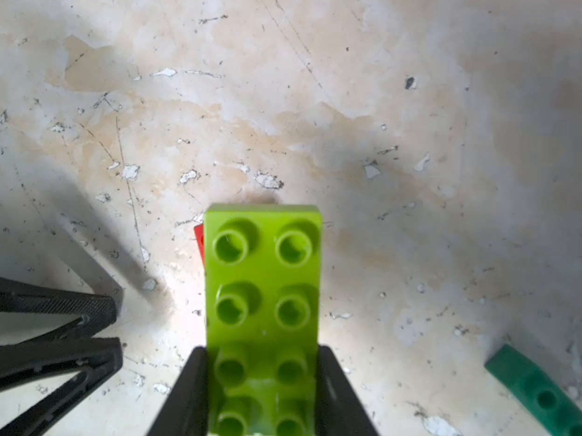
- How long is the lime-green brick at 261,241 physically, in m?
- 0.059 m.
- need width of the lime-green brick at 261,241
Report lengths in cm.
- 3.0 cm.
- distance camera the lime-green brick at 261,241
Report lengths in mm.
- 82 mm.
